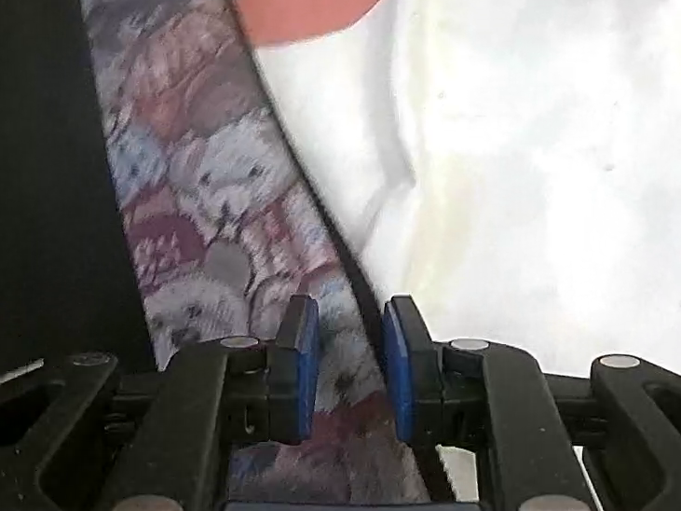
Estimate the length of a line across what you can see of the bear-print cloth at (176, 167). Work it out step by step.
Real span: about 5.3 cm
Edge pixels: (115, 189), (281, 132)
Apparent span = sqrt((281 - 115)^2 + (189 - 132)^2) = 176 px
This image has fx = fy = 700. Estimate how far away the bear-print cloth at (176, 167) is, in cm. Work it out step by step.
Distance from the camera = focal length * real span / apparent span = 700 * 5.3 / 176 = 21.1 cm
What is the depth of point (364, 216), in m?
0.197
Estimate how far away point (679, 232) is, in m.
0.178
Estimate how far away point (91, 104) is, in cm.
22.2
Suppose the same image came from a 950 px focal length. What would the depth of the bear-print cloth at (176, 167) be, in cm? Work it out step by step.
Distance from the camera = focal length * real span / apparent span = 950 * 5.3 / 176 = 28.6 cm
